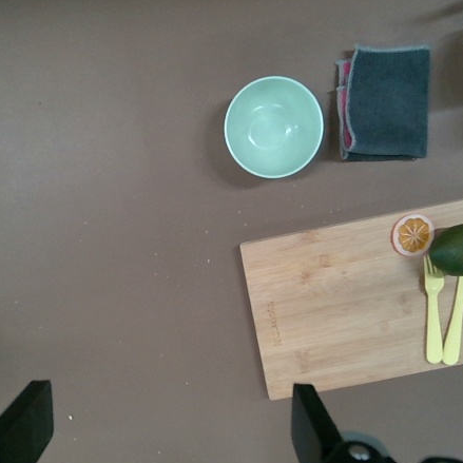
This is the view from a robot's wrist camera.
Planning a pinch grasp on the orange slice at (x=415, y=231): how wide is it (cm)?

5.6

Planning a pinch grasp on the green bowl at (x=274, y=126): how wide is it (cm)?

11.9

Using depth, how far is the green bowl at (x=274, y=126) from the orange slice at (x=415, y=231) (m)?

0.236

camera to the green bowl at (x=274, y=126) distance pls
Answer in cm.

52.8

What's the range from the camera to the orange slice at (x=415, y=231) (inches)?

21.5

